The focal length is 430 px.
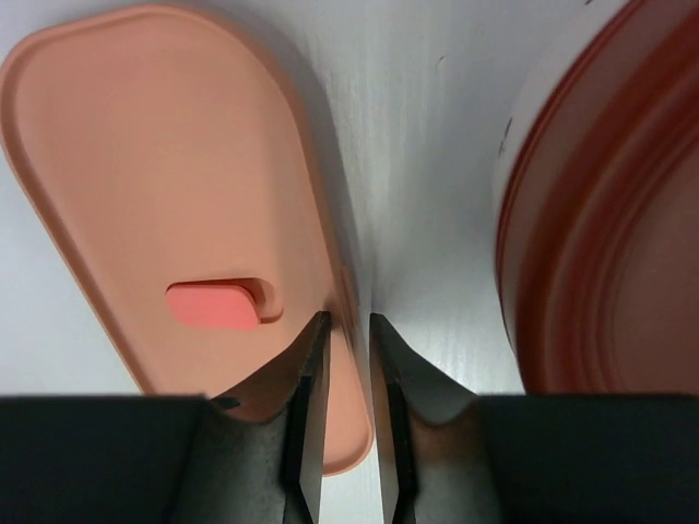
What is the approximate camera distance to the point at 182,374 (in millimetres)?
187

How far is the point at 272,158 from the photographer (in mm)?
126

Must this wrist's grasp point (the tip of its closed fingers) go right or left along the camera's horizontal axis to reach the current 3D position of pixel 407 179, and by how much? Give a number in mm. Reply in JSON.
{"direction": "right", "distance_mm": 18}

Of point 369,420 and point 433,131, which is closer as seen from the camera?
point 433,131

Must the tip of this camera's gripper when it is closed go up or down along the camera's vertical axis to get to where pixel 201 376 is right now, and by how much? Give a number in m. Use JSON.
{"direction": "down", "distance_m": 0.028}

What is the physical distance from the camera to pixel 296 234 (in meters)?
0.138

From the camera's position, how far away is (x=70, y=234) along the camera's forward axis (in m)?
0.158

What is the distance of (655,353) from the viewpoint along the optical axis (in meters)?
0.073

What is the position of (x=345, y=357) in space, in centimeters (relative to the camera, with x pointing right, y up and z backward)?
(-0.3, -3.4, -16.0)

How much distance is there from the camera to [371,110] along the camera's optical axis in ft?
0.387

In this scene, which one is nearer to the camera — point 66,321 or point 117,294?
point 117,294

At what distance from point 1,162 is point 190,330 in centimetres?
9.1

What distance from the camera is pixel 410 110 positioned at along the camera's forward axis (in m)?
0.116

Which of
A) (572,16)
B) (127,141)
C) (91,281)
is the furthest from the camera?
(91,281)

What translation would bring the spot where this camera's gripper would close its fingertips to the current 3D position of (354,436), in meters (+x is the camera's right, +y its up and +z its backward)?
(0.002, -0.054, -0.035)

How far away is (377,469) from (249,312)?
10.3cm

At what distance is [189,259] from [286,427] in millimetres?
107

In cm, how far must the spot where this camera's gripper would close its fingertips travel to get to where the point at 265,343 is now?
3.8

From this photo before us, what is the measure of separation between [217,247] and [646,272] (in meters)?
0.123

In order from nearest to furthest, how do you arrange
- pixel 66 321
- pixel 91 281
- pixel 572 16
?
1. pixel 572 16
2. pixel 91 281
3. pixel 66 321

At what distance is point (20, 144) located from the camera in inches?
5.56

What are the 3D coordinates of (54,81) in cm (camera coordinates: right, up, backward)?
(-9.1, 5.6, -12.8)

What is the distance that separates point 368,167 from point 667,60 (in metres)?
0.081

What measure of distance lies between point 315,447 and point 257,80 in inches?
3.73

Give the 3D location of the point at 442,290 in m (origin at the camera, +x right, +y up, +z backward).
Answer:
(0.030, -0.008, -0.143)

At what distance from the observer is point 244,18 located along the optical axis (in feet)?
0.369

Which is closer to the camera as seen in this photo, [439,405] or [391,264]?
[439,405]
